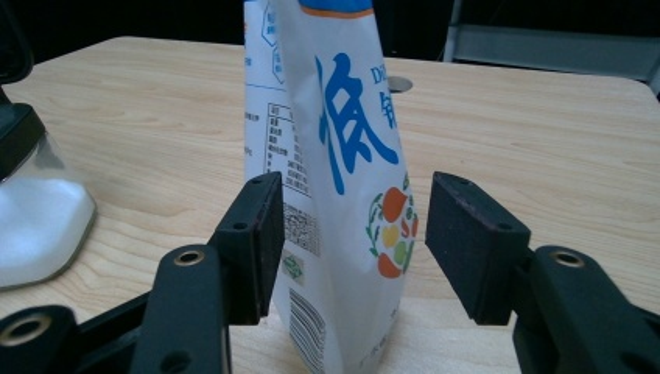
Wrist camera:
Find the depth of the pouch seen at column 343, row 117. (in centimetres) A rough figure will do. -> about 11 centimetres
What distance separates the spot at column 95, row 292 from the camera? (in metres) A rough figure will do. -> about 0.19 metres
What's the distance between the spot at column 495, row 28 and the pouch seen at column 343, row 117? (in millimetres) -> about 1555 millimetres
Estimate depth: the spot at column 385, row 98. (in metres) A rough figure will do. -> about 0.12 metres
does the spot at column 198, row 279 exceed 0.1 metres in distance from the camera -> no
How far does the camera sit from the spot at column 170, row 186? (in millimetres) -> about 262 millimetres
